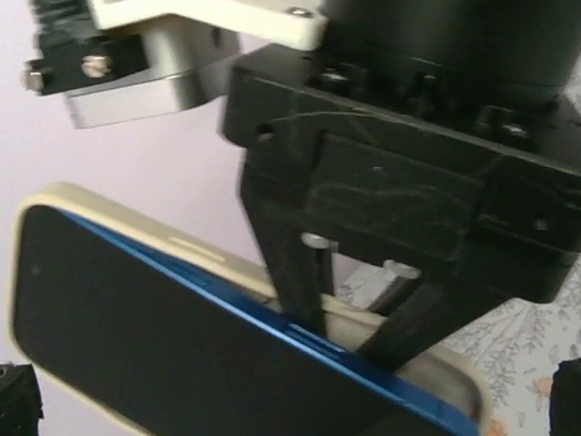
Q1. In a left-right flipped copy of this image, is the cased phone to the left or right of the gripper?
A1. Right

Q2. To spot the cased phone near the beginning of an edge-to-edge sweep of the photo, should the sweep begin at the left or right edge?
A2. Left

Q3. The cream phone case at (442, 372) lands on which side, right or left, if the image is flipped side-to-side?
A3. Left

